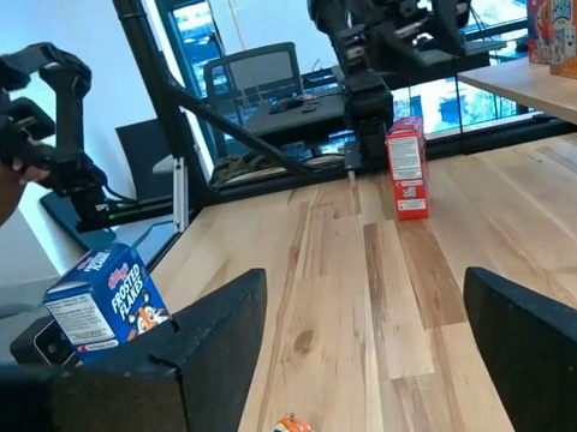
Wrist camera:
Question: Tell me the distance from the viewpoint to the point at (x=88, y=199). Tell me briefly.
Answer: That's 2.8 feet.

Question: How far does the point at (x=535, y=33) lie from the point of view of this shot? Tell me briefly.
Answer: Somewhere near 1.6 feet.

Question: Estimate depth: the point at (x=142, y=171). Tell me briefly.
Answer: Approximately 12.4 feet.

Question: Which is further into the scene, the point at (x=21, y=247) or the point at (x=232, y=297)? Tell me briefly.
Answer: The point at (x=21, y=247), I'd say.

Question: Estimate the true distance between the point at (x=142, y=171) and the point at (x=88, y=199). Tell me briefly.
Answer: I get 10.1 feet.

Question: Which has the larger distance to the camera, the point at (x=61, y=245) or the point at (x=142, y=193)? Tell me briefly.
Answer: The farther one is the point at (x=142, y=193).

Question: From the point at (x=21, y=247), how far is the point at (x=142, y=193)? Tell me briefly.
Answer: Estimated: 3.7 feet.

